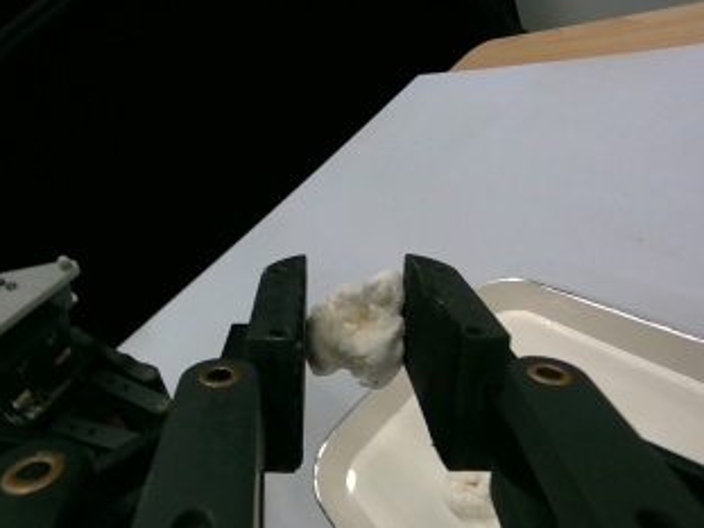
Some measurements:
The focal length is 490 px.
**Could you estimate how far the surface at 184,316 is from the camera in inches?**
Approx. 19.3 inches

**Camera-to-surface at 417,365 range in inches?**
Approx. 3.6 inches

**How far back from the lens is the surface at 675,304 in inches?**
Approx. 9.0 inches

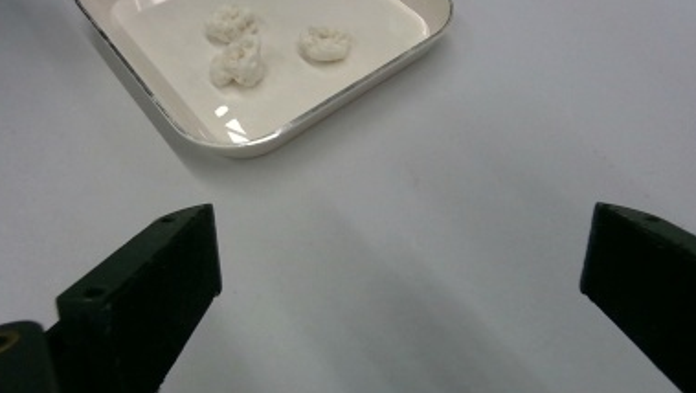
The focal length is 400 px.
**Could you estimate how far the surface at 693,210 is from the camera in inches?**
Approx. 6.5 inches

**Camera-to-surface at 243,204 range in inches?**
Approx. 6.4 inches

**How far back from the lens is the surface at 221,145 in inches?**
Approx. 6.0 inches

